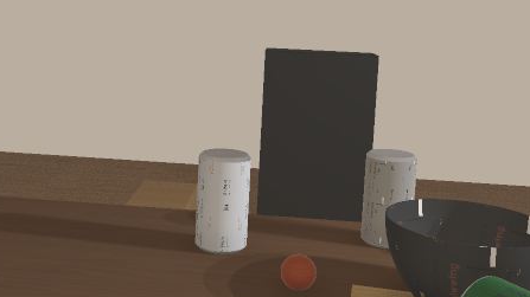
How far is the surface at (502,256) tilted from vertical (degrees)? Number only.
4
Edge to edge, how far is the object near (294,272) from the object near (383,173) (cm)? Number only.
17.4
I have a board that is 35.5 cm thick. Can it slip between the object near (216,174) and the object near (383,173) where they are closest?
No
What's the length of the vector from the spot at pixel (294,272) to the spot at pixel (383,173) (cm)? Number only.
22.5
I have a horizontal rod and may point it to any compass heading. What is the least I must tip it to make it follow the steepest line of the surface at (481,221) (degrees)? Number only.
80
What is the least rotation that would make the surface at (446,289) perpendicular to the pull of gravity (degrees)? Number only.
64
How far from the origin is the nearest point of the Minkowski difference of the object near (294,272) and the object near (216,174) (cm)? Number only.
10.3
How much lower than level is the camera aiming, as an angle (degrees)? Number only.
11
